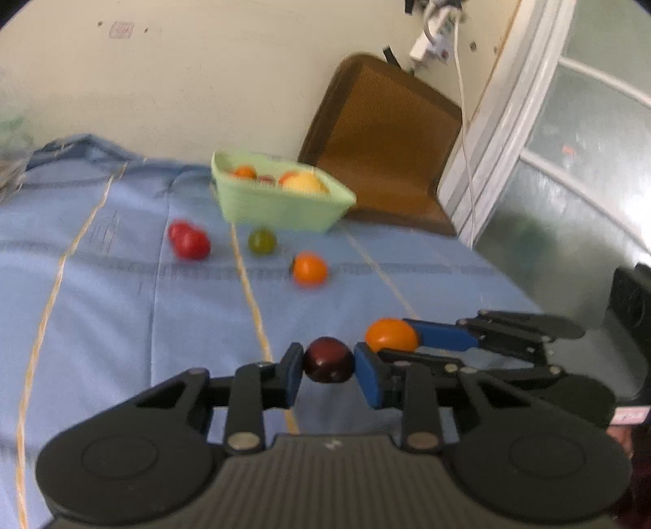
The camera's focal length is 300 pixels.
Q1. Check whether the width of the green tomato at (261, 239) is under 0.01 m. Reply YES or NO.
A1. NO.

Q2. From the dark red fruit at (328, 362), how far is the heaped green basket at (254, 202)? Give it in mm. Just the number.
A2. 212

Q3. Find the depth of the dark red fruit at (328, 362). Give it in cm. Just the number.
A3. 13.9

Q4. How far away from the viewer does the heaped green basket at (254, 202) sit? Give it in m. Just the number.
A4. 0.297

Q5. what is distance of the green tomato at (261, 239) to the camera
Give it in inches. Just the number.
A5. 10.5

